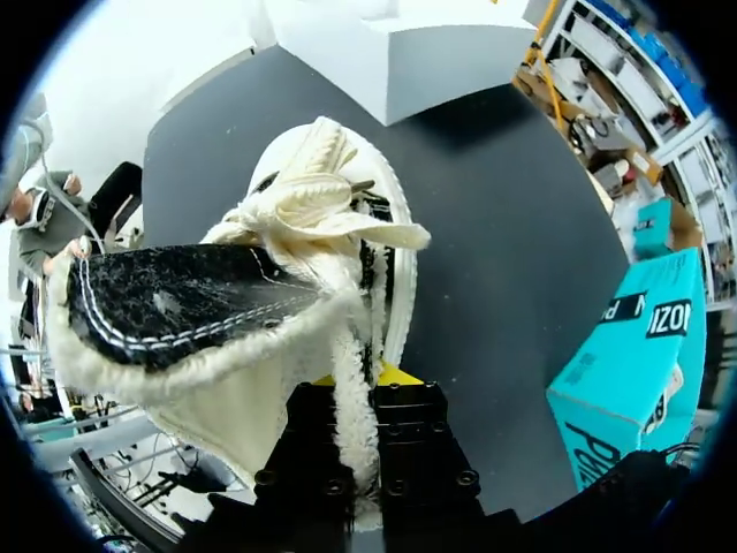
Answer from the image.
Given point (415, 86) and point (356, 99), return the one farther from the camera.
Point (356, 99).
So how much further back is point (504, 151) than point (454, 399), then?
4.2 cm.
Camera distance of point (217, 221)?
25.8 cm.
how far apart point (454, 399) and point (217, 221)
34.4 cm.
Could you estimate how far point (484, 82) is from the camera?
26.0 cm.
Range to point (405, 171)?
25.9 cm.
